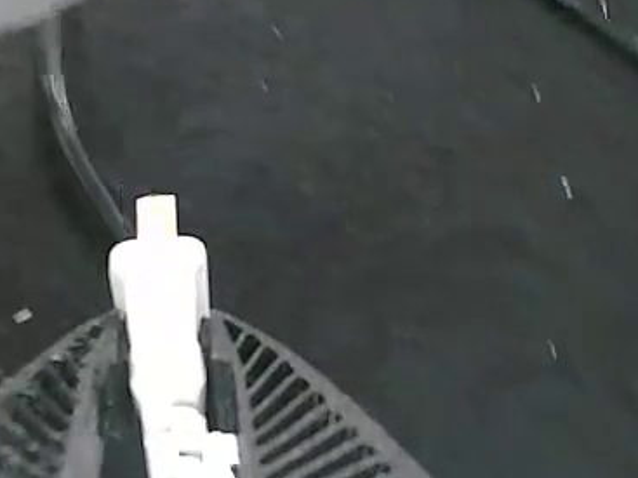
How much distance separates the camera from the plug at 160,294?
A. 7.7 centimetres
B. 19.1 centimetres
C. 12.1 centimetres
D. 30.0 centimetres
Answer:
C
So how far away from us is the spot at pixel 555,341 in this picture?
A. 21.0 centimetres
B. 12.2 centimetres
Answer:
A
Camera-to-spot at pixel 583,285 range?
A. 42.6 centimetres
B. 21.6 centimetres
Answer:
B
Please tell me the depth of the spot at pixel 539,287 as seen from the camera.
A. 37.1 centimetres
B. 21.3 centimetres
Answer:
B
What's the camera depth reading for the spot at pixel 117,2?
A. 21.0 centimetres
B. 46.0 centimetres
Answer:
A
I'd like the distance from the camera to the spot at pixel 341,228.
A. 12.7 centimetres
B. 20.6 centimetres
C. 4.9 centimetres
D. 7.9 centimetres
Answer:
B
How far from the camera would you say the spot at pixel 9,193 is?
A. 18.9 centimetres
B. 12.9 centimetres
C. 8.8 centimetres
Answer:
A
